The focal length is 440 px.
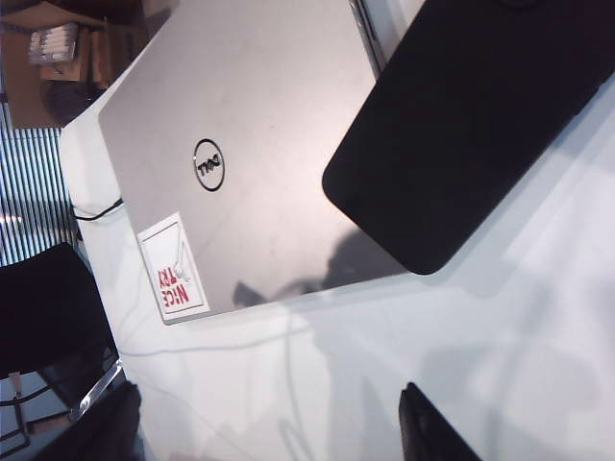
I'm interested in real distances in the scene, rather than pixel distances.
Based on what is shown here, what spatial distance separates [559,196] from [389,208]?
75 mm

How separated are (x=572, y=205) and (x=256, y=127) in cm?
19.0

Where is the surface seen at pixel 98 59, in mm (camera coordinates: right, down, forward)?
(-775, -615, 1587)

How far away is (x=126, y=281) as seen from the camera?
21.03 inches

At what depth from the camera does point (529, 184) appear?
7.92 inches

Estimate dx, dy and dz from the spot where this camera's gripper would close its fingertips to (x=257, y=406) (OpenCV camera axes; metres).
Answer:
(-0.041, 0.121, 0.294)

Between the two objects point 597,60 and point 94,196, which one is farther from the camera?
point 94,196

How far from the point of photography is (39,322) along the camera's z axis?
126.1cm

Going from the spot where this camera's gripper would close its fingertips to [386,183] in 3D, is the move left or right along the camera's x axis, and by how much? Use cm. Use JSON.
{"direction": "right", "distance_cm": 4.6}

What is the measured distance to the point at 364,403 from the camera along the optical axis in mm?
299

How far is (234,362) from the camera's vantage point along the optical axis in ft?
1.314

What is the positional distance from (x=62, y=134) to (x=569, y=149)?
599 mm

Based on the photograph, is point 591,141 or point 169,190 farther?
point 169,190

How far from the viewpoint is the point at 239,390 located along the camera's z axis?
404 millimetres

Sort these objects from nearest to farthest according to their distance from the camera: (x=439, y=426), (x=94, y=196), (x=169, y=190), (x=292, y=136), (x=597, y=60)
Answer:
1. (x=439, y=426)
2. (x=597, y=60)
3. (x=292, y=136)
4. (x=169, y=190)
5. (x=94, y=196)

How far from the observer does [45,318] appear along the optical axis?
1274 mm

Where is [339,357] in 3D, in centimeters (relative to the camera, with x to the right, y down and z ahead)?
(1.9, 9.1, 30.7)

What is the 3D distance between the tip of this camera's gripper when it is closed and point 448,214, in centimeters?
13.6

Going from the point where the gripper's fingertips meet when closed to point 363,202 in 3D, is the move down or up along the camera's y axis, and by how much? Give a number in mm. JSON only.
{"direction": "up", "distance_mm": 51}

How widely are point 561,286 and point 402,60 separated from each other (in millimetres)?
127

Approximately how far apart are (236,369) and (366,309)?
0.576 ft

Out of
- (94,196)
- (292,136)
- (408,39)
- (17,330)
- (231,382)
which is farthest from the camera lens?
(17,330)

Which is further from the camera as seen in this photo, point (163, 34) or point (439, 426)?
point (163, 34)

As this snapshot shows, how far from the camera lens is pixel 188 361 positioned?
0.462 meters

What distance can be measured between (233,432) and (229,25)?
36.1cm

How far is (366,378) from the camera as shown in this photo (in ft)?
0.964

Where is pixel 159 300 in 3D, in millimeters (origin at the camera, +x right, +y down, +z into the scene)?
(-154, 71, 440)
